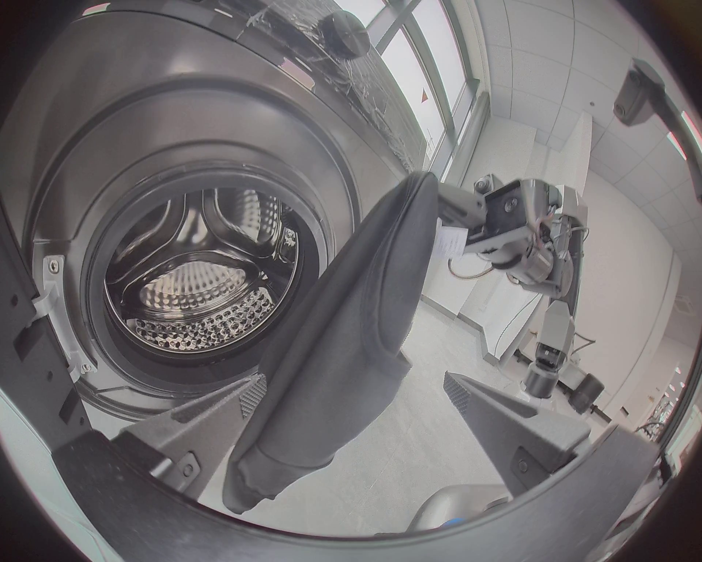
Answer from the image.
Give me the direct distance from the spot at 212,206 to the spot at 484,311. [inches] Roughly is fine.
111 inches
Which is closer to the camera if you compare the spot at 212,206 and the spot at 431,391?
the spot at 212,206
The spot at 465,336 is it farther from camera than the spot at 201,171?
yes
Which is nearer in depth, the spot at 354,169 or the spot at 315,128?
the spot at 315,128
So how far away from us is the spot at 484,311 in this picture (inches)? Roughly is fine.
86 inches
Find the distance between the spot at 201,171 and the spot at 354,169. [inches] Roughly is fine.
7 inches
The spot at 315,128 from the spot at 465,336, distance (inches)? Roughly is fine.
92 inches
